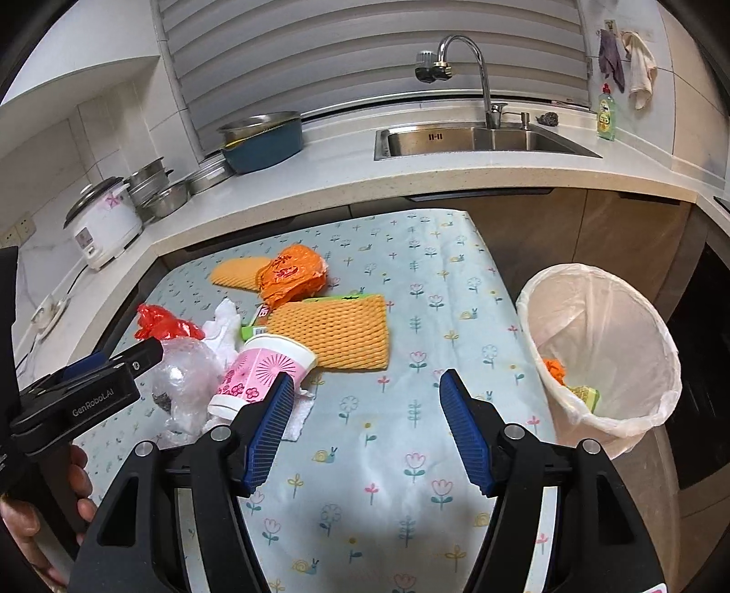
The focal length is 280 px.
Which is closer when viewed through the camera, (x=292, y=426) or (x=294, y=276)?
(x=292, y=426)

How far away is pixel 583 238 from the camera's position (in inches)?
20.03

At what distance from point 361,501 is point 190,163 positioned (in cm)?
130.9

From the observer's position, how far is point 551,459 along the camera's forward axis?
6.4 centimetres

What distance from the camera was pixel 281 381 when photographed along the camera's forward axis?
0.350 feet

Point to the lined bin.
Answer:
[639,411]

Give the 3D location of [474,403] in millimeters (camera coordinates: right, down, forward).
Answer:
(38, 34, 91)

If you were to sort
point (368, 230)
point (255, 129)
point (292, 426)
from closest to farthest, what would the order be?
point (292, 426) → point (368, 230) → point (255, 129)

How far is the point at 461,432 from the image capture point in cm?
8.8

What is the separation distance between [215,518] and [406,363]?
226mm

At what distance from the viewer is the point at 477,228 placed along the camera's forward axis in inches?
20.52

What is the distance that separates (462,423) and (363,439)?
147 mm

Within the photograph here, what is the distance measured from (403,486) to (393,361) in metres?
0.12

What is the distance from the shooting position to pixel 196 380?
0.712 ft

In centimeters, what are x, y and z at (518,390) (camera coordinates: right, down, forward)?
(12.9, 7.1, 20.9)

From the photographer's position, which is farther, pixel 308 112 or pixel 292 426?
pixel 308 112

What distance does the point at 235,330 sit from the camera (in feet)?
1.00

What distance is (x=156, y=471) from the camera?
5.3cm
